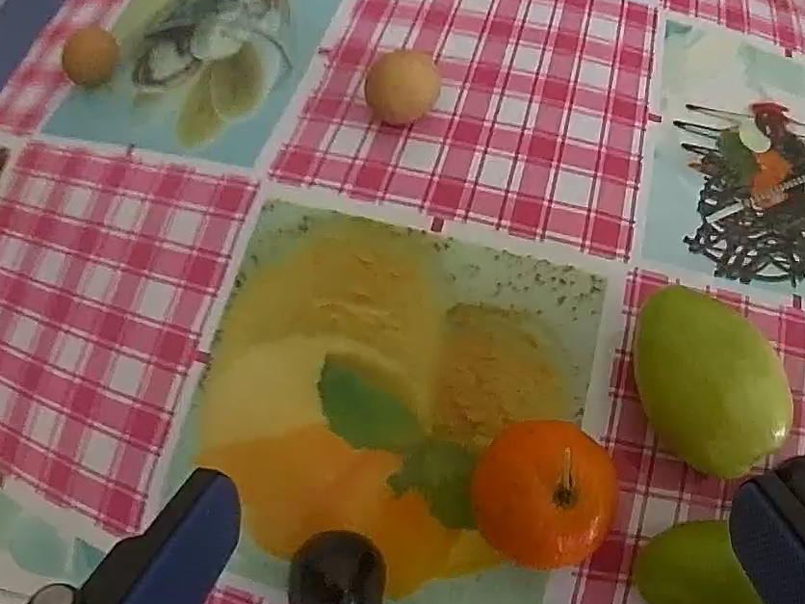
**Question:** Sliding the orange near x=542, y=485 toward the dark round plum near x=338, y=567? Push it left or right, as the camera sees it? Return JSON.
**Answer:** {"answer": "left"}

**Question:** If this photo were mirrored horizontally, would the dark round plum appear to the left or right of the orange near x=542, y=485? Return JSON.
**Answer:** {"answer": "right"}

